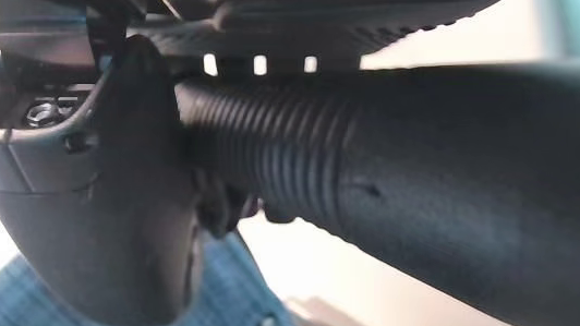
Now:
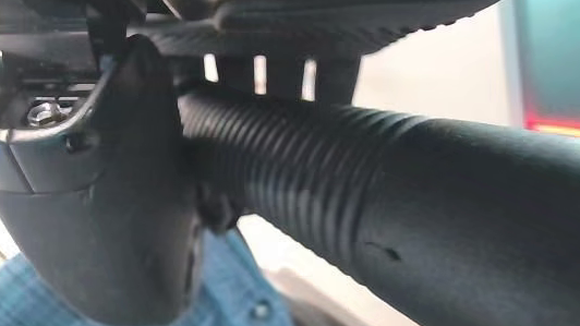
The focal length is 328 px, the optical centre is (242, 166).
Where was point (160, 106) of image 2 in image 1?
on the gripper
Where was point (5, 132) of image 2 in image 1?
on the gripper
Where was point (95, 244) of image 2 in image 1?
on the gripper
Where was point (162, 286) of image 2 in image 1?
on the gripper
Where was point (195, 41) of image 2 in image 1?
on the gripper
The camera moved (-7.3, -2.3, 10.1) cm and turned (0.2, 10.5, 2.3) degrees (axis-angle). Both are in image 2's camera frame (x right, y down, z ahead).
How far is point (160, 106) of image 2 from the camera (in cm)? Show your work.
Match in image 1: it moves with the camera, so can't triangulate
Depth by eye ≈ 6.7 cm
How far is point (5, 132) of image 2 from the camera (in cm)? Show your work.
Match in image 1: it moves with the camera, so can't triangulate
Depth by eye ≈ 5.3 cm
